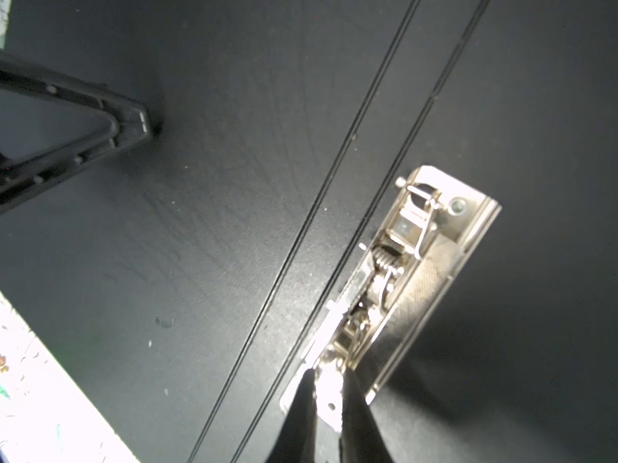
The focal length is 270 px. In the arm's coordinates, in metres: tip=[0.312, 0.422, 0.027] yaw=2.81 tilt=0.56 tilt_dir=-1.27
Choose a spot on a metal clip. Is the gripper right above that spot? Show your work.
Metal clip: at (428, 255)
Going straight down, the gripper lands at: (336, 368)
Error right in the image ≈ 0.034 m
Error up in the image ≈ 0.043 m
Image right, in the arm's axes = (cos(yaw), sin(yaw)) = (cos(2.81), sin(2.81)) = (-0.946, 0.326)
Image up, in the arm's axes = (-sin(yaw), cos(yaw)) = (-0.326, -0.946)
Move = error right · image right + error up · image up = 0.034 · (-0.946, 0.326) + 0.043 · (-0.326, -0.946) = (-0.046, -0.030) m
Target = tip + move = (0.312, 0.422) + (-0.046, -0.030) = (0.266, 0.392) m
Length of the move = √((-0.046)² + (-0.030)²) = 0.055 m
Lined up (within 0.02 m)? 0.055 ≥ 0.02, so no
